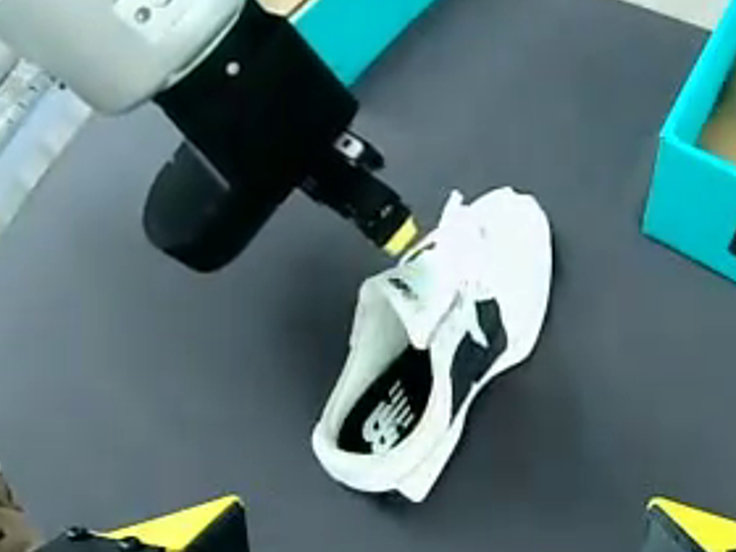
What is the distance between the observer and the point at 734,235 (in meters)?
0.37

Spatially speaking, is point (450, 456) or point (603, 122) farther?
point (603, 122)

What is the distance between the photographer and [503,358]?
445 millimetres

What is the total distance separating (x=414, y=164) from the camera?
58.6 cm

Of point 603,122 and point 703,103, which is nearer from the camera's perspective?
point 703,103

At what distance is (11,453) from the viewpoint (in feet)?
2.06

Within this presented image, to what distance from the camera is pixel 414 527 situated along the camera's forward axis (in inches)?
16.82

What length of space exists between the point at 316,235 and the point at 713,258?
395mm

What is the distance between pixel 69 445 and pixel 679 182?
709mm

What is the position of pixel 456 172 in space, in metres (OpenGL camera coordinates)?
(0.090, 0.109, -0.563)

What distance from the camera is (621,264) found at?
0.46 metres

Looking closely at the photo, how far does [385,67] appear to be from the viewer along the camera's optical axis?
67.1 centimetres

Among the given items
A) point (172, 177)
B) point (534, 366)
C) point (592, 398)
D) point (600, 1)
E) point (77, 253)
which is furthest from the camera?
point (77, 253)

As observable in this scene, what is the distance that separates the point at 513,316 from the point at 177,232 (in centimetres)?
29.2

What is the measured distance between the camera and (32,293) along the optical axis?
2.418 ft

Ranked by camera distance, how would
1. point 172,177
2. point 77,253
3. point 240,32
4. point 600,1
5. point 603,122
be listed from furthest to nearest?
point 77,253 → point 600,1 → point 603,122 → point 172,177 → point 240,32

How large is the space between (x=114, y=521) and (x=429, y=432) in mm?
395

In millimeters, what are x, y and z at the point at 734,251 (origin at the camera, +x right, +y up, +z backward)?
(302, 25, -386)

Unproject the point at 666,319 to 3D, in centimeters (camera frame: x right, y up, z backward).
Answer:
(25.7, -3.6, -42.7)

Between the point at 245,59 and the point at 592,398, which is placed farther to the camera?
the point at 592,398

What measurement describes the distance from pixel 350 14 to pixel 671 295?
472mm

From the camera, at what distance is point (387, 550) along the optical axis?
1.394ft

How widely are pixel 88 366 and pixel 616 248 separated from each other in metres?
0.62
